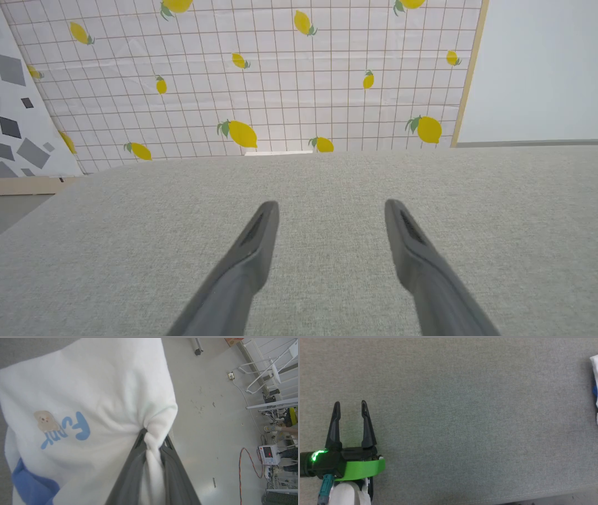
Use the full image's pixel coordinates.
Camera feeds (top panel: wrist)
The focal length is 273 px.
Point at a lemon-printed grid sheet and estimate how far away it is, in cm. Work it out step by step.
Location: (279, 83)
Edges: (36, 86), (464, 86)
Size in pixels = 464 - 36 = 428 px
True size ≈ 126.2 cm
Distance from the camera = focal length × true size / size in pixels = 273 × 126.2 / 428 = 80.5 cm
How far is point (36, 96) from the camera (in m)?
0.770
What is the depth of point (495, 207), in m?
0.238
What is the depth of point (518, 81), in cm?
92.6
